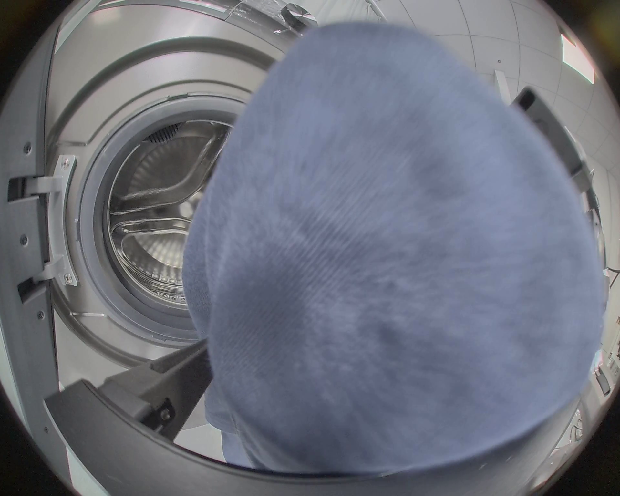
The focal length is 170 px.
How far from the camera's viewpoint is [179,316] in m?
0.21

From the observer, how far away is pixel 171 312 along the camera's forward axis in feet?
0.68

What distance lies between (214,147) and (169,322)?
1.391ft

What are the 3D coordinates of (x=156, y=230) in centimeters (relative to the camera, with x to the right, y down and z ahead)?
(-39.5, -4.4, 33.7)

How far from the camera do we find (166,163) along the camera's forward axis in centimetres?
30.9

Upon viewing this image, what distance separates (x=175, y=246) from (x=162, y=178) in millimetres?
183

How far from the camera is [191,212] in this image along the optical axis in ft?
1.25

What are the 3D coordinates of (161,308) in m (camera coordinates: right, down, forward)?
(-0.227, 0.094, 0.195)

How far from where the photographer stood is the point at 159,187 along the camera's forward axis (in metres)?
0.31

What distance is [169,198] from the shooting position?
13.05 inches

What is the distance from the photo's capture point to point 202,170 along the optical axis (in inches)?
14.27

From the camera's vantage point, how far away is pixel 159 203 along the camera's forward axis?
32.1 centimetres

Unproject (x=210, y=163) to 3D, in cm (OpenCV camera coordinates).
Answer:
(-25.9, -22.0, 37.1)

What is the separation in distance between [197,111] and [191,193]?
0.986 ft

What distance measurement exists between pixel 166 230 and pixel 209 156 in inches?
8.82

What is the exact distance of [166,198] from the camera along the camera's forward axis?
1.072 ft
